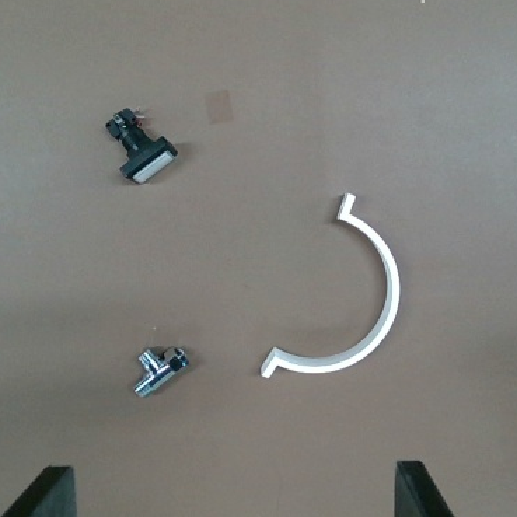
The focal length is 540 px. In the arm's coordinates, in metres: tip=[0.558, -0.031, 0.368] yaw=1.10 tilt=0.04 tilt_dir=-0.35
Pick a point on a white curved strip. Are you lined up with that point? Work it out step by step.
White curved strip: pixel (391, 294)
Spot straight below the gripper: (259, 285)
Gap right in the image ≈ 0.127 m
Gap up in the image ≈ -0.009 m
Image right, in the arm's axes = (cos(yaw), sin(yaw)) = (cos(1.10), sin(1.10)) = (0.454, 0.891)
Image up, in the arm's axes = (-sin(yaw), cos(yaw)) = (-0.891, 0.454)
Move = gap right * image right + gap up * image up = 0.127 * (0.454, 0.891) + (-0.009) * (-0.891, 0.454) = (0.066, 0.109) m
Goal = tip + move = (0.558, -0.031) + (0.066, 0.109) = (0.624, 0.078) m
Distance to move = sqrt(0.066^2 + 0.109^2) = 0.127 m
Lined up (within 0.02 m)? 0.127 >= 0.02, so no
